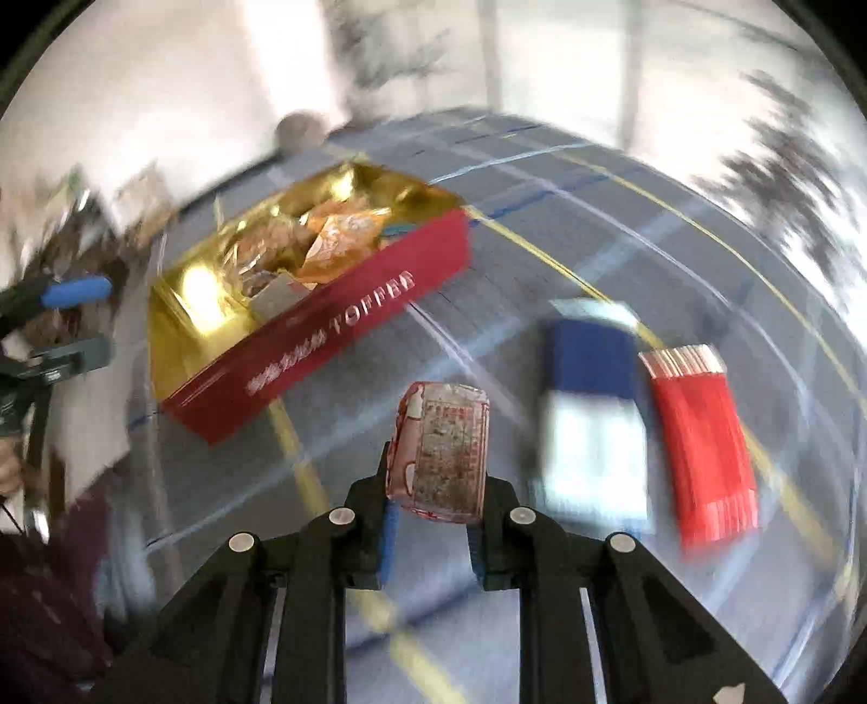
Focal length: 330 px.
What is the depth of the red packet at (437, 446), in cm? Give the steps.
Actual size ≈ 3.5 cm
Opposite edges: (431, 519), (443, 383)
Size in the image = √((443 - 431)² + (519 - 383)²) = 137 px
Depth = focal length × actual size / size in the image = 330 × 3.5 / 137 = 8.4 cm
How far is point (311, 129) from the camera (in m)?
2.23
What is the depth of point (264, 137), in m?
2.13
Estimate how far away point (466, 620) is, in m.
0.11
